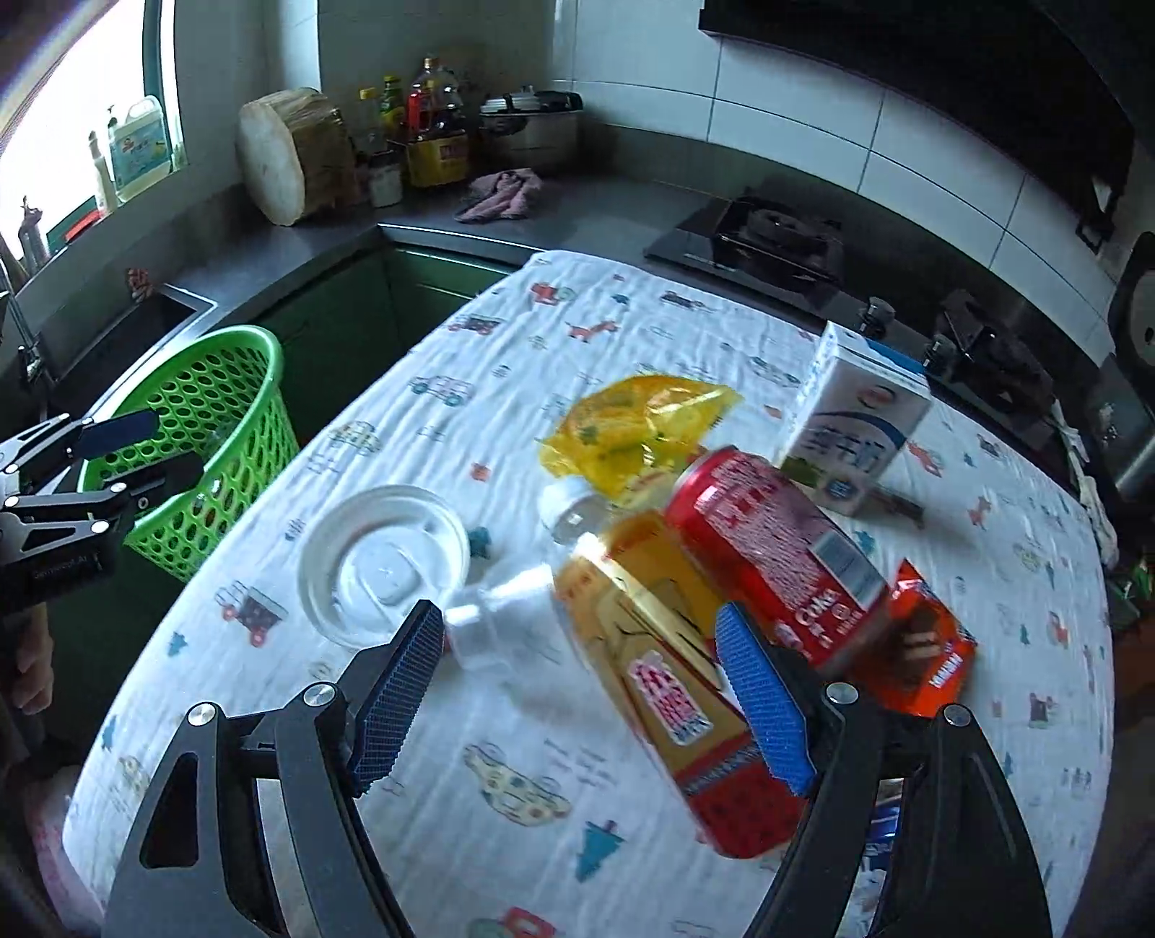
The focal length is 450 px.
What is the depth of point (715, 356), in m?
0.350
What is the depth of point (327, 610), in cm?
19.9
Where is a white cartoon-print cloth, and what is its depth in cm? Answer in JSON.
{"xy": [523, 812], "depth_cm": 15.4}
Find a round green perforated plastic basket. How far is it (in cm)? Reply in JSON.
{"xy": [214, 395], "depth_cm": 38.6}
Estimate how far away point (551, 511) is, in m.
0.201
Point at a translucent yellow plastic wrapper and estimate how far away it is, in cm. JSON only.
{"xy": [643, 425], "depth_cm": 23.8}
